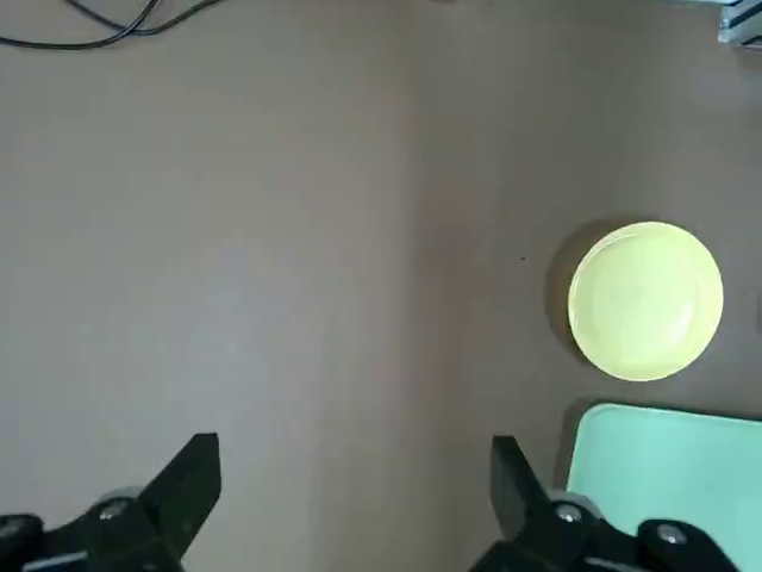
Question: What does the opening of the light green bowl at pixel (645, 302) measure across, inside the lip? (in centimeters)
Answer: 17.2

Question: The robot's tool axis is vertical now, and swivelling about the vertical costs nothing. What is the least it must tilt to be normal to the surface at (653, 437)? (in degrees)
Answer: 0

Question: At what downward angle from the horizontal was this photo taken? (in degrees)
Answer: 85

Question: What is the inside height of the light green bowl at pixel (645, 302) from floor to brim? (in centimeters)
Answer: 1.3

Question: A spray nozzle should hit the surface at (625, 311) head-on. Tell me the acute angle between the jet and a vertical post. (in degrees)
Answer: 0

